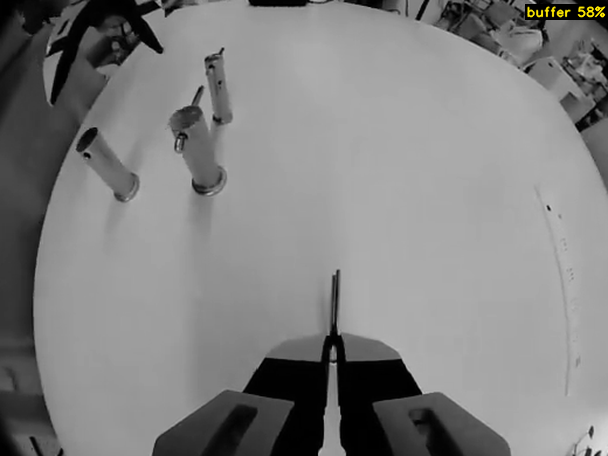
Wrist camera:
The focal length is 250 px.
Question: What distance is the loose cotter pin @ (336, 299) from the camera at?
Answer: 14.8 centimetres

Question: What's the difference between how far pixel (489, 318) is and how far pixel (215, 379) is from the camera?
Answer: 2.6 centimetres

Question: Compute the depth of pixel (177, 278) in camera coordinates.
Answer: 14.5 centimetres

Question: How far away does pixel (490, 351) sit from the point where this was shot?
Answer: 14.1 centimetres

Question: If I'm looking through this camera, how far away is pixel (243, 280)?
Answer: 15.0 centimetres

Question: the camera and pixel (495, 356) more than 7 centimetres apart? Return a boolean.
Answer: true

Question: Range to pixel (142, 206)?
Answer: 16.0 centimetres

